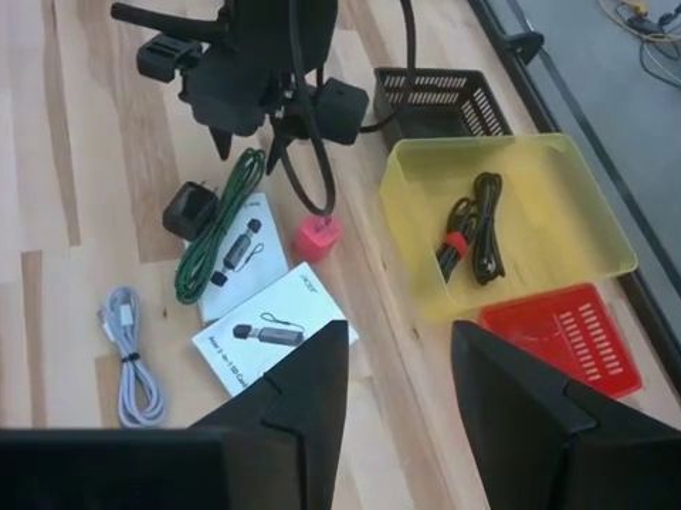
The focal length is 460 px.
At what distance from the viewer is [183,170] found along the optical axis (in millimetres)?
462

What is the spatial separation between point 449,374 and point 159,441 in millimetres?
439

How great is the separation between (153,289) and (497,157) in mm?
407

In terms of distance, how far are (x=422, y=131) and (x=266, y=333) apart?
0.337 m

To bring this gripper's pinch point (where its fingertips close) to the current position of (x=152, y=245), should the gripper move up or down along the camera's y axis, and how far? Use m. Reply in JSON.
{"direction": "up", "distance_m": 0.027}

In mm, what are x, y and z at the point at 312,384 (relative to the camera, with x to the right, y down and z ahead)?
(-4, 20, 72)

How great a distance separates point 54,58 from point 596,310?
2.014ft

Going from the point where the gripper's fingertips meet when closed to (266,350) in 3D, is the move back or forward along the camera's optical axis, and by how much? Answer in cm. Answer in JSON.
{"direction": "forward", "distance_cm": 27.3}

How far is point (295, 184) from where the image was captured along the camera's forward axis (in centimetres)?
41.7

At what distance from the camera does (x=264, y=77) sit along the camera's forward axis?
31.9 cm

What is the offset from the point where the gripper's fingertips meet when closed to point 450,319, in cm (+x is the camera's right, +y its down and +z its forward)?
(9.8, 4.7, 36.1)

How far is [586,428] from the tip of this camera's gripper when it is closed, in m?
0.053

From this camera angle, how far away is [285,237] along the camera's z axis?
0.461m

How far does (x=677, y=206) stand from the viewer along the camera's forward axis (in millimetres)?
2132

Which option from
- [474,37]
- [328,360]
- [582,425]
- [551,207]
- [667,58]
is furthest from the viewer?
[667,58]

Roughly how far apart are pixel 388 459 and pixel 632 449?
38.2 centimetres

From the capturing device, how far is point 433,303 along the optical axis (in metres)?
0.440

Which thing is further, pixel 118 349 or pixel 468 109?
pixel 468 109

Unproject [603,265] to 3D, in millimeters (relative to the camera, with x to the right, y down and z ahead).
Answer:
(309, 13, 528)

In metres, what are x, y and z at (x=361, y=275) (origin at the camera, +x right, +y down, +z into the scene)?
(0.021, 0.021, 0.467)

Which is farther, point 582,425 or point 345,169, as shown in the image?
point 345,169

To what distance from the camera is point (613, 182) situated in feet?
6.815

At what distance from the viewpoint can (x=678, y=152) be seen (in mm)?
2337

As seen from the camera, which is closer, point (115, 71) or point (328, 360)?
point (328, 360)

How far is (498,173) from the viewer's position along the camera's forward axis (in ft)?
1.875

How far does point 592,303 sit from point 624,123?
2.321 metres

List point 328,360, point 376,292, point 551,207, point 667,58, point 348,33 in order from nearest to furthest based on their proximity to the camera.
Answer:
1. point 328,360
2. point 376,292
3. point 551,207
4. point 348,33
5. point 667,58
